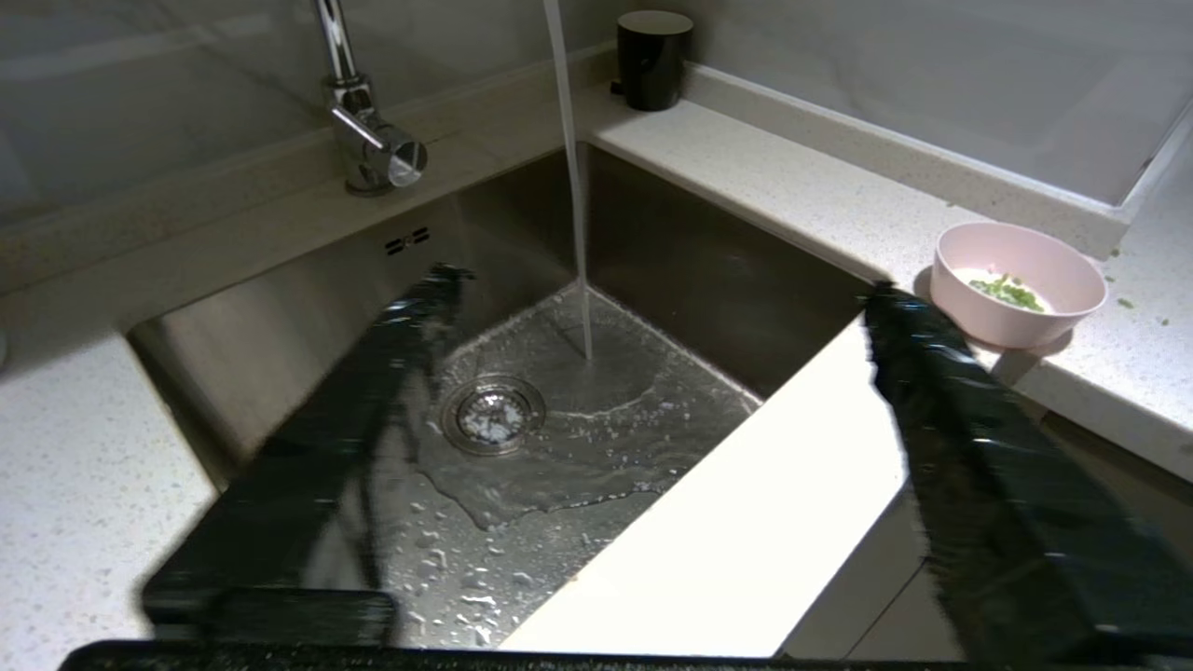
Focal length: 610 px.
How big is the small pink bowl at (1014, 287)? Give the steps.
Real size: about 12.1 cm
Opposite edges: (933, 267), (1097, 308)
Apparent size = sqrt((1097 - 933)^2 + (308 - 267)^2) = 169 px
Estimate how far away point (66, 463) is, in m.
0.38
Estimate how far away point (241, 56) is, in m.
0.53
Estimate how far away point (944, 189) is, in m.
0.62
